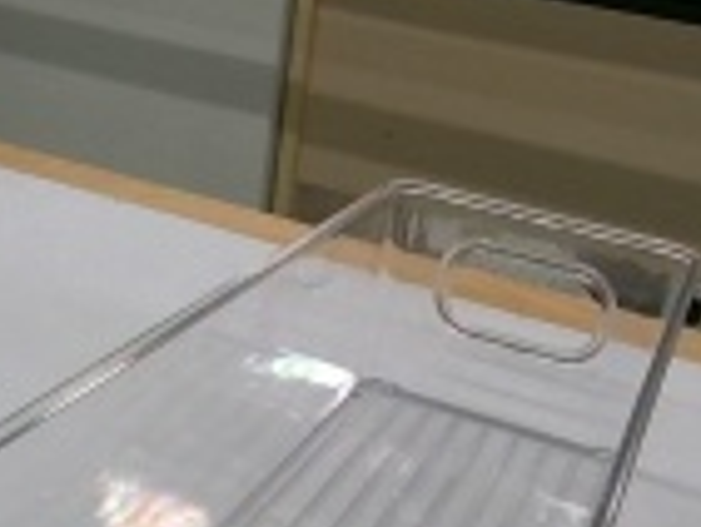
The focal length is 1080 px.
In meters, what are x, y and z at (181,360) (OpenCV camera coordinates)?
(-0.038, 0.022, 0.237)

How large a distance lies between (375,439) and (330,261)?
0.06 metres

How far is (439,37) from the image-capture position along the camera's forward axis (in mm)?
1520

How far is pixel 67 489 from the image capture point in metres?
0.20

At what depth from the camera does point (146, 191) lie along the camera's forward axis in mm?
619

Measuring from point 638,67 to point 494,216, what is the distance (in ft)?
3.84

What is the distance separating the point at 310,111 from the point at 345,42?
0.378 ft

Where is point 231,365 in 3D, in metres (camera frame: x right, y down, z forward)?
(-0.030, 0.025, 0.265)

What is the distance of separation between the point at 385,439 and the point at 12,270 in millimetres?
179

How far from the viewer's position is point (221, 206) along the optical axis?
609 mm

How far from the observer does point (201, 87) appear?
1.64 meters

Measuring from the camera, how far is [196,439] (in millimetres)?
258

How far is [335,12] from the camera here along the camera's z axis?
1.57 m

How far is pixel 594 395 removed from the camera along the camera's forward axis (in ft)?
1.15

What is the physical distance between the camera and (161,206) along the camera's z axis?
0.60m

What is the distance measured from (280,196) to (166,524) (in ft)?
4.67

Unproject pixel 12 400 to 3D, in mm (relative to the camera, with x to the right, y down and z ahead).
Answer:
(-106, 43, 331)
